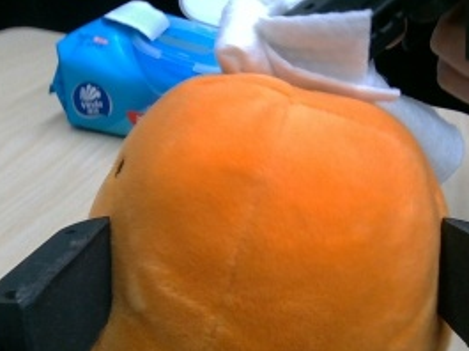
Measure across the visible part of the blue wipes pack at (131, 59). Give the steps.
Actual size ≈ 13.0 cm
Edges: (62, 107), (190, 21)
Apparent size = √((190 − 62)² + (107 − 21)²) = 154 px
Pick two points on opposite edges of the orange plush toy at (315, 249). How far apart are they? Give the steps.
Actual size ≈ 7.2 cm
Edges: (114, 249), (438, 249)
Apparent size = 438 − 114 = 324 px
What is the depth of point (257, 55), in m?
0.094
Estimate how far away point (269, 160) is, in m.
0.073
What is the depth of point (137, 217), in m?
0.080
